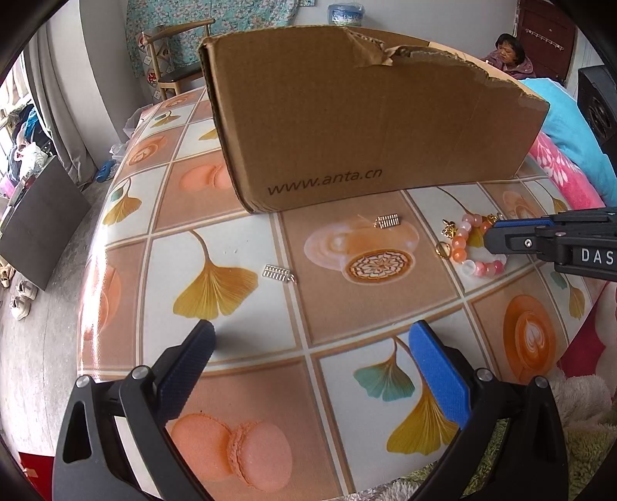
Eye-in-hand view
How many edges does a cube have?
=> A cube has 12 edges.
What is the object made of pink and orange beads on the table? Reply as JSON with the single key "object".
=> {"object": "beaded bracelet"}
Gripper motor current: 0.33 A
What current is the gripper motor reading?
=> The gripper motor current reads 0.33 A.
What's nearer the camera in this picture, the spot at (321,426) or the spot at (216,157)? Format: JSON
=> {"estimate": "spot at (321,426)"}
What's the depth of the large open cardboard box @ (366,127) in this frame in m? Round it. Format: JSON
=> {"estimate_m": 0.11}
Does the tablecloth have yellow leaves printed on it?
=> Yes, it does.
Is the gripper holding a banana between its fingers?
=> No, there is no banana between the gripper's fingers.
